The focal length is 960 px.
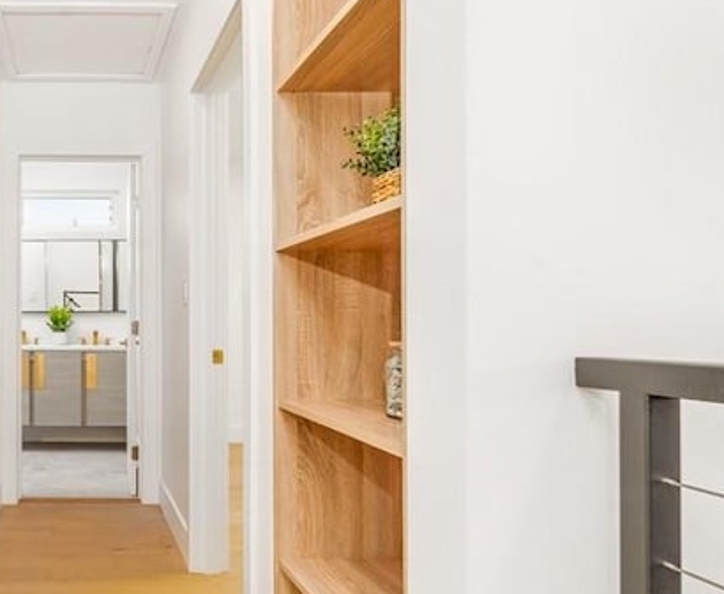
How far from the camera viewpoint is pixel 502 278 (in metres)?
1.24

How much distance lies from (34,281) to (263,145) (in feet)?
18.4

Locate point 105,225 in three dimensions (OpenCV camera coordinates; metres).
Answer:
(-2.09, -0.58, 7.70)

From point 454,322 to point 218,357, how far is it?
272 cm

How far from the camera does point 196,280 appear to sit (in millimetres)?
3922

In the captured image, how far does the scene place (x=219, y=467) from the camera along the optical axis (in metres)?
3.82

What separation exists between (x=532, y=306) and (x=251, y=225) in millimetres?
1507

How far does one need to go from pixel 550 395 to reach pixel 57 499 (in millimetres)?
4480

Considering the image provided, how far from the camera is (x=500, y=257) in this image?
1.24 metres

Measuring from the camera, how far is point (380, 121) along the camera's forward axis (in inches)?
80.1

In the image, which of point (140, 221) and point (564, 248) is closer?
point (564, 248)

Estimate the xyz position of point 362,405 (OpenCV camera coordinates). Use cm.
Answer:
(0, 25, 221)

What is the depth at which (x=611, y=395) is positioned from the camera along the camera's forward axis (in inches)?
49.8

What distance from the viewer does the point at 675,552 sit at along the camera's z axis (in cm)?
120

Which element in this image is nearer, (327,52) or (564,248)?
(564,248)

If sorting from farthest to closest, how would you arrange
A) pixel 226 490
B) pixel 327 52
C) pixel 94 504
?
pixel 94 504
pixel 226 490
pixel 327 52

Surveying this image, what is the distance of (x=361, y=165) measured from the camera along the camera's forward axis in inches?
82.3

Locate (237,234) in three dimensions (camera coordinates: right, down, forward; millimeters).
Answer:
(-1093, -549, 8378)

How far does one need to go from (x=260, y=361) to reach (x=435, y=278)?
125 cm

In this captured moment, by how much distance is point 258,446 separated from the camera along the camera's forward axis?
2.52 meters

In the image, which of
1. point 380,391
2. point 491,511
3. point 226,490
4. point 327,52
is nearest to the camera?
point 491,511

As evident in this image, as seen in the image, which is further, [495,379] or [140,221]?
[140,221]

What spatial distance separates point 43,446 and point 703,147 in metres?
6.55
